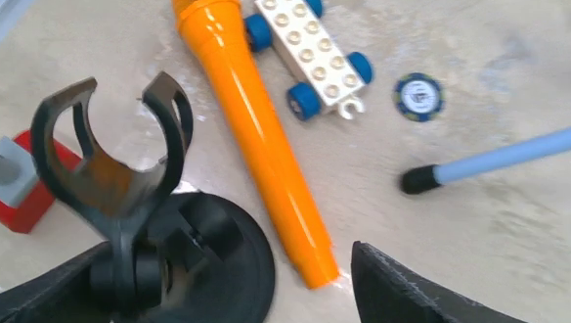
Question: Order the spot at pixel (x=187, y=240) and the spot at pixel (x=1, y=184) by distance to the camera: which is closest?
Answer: The spot at pixel (x=187, y=240) sits closer.

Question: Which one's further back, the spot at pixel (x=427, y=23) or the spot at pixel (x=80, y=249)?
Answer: Farther: the spot at pixel (x=427, y=23)

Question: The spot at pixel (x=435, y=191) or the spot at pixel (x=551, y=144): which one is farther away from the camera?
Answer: My answer is the spot at pixel (x=435, y=191).

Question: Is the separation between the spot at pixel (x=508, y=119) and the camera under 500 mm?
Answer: yes

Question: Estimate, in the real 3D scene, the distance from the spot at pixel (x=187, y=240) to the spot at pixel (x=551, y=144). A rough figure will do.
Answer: 223 mm

